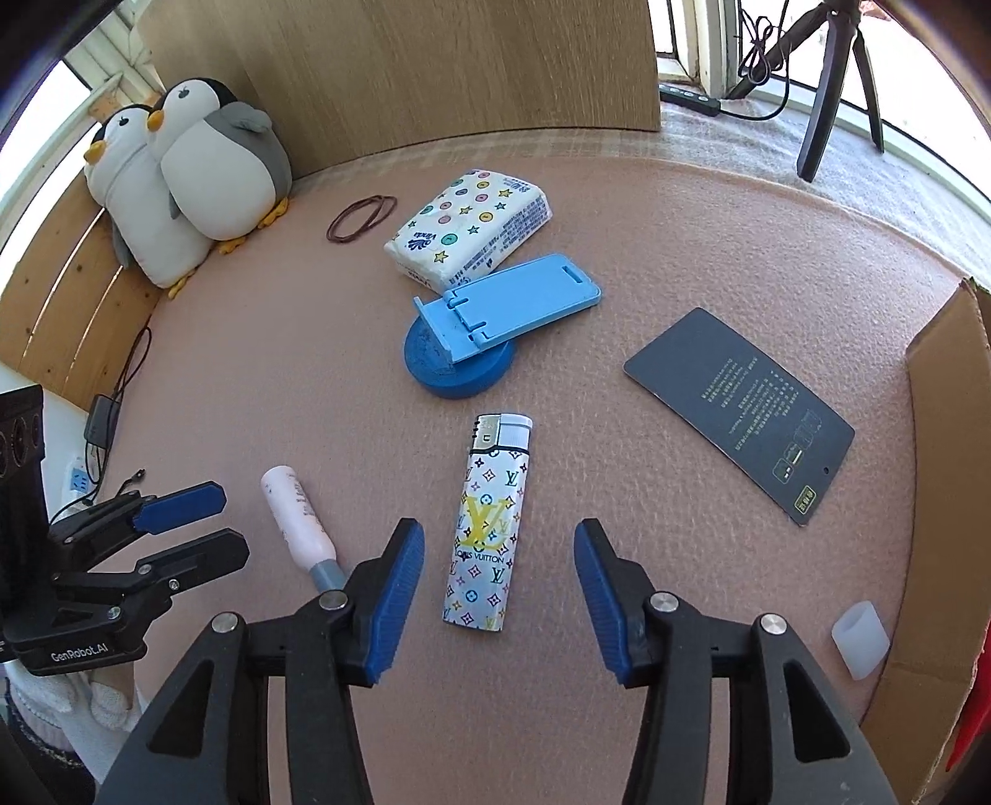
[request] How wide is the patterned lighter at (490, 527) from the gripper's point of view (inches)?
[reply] 1in, roughly.
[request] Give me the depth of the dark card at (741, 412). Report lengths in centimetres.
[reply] It's roughly 13cm from the lens.
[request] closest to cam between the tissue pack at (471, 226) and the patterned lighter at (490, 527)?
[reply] The patterned lighter, I think.
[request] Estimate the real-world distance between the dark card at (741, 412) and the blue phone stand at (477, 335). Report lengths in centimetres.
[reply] It comes to 11cm.
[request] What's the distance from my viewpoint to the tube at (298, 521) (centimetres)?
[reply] I'd estimate 15cm.
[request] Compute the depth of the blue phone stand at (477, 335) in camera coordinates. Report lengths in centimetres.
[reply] Roughly 15cm.
